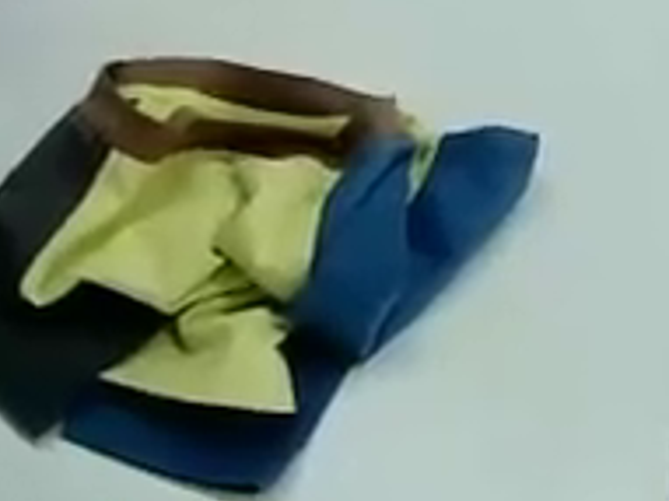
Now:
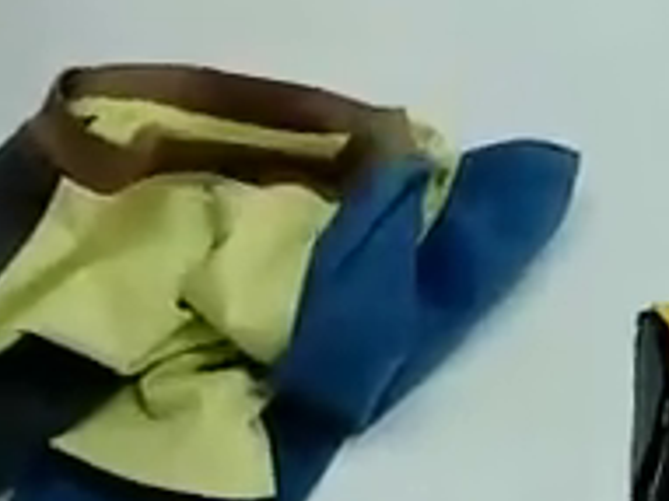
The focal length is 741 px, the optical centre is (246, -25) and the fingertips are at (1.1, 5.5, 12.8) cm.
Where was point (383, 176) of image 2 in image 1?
[376, 151]
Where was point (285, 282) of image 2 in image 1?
[301, 233]
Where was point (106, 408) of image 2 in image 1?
[148, 344]
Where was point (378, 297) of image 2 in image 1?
[376, 247]
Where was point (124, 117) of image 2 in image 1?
[161, 100]
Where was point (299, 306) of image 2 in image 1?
[313, 253]
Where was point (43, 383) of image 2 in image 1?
[90, 326]
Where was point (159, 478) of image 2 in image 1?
[203, 395]
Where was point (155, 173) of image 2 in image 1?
[187, 148]
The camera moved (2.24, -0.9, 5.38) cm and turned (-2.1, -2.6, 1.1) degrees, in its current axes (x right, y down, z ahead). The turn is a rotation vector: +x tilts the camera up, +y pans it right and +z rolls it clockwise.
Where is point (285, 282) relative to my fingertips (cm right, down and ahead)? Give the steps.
Same point in image 1: (301, 233)
Lens distortion: too large to triangulate
Depth by eye ≈ 21.2 cm
Right of the camera ≈ 1.2 cm
Down from the camera ≈ 9.3 cm
From the fingertips = (right, down, depth) - fingertips = (1.2, 9.3, 21.2) - (1.1, 5.5, 12.8) = (0.1, 3.8, 8.4) cm
Would the fingertips close on that exact spot? no
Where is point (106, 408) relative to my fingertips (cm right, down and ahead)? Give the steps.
Same point in image 1: (148, 344)
Lens distortion: too large to triangulate
Depth by eye ≈ 21.6 cm
Right of the camera ≈ -4.7 cm
Down from the camera ≈ 14.6 cm
From the fingertips = (right, down, depth) - fingertips = (-4.7, 14.6, 21.6) - (1.1, 5.5, 12.8) = (-5.8, 9.1, 8.8) cm
Would the fingertips close on that exact spot? no
